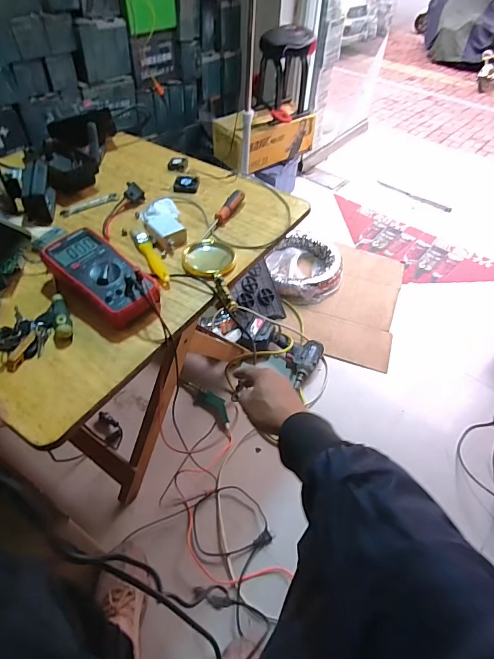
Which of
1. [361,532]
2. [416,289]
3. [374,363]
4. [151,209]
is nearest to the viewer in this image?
[361,532]

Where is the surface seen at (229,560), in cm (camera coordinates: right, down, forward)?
(-3.9, 50.6, 83.3)

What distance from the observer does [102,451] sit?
87.1 centimetres

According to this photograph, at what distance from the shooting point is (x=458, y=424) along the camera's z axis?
107.2 cm

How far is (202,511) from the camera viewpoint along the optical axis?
0.898 metres

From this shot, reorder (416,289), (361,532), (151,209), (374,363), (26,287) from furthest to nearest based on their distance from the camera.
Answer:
1. (416,289)
2. (374,363)
3. (151,209)
4. (26,287)
5. (361,532)

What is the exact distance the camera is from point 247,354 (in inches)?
43.64

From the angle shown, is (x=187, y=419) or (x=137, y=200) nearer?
(x=137, y=200)

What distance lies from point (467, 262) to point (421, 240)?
20.0 centimetres

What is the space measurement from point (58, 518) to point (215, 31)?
1802mm

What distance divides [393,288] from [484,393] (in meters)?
0.470

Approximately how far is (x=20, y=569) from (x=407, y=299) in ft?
4.424

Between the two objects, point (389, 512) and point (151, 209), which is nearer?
point (389, 512)

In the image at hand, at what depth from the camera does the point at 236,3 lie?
1560 millimetres

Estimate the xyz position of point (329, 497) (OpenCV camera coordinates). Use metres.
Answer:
(0.074, 0.152, 0.344)

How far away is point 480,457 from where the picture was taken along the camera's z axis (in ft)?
3.336

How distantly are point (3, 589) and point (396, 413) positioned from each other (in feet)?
3.242

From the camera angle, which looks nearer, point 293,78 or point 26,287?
point 26,287

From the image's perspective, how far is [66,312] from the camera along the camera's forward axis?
54.0 centimetres

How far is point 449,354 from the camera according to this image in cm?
128.5

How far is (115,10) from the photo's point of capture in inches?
49.57

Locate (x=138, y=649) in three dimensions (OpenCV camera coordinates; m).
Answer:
(-0.200, 0.592, 0.704)

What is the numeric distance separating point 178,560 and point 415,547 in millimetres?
697
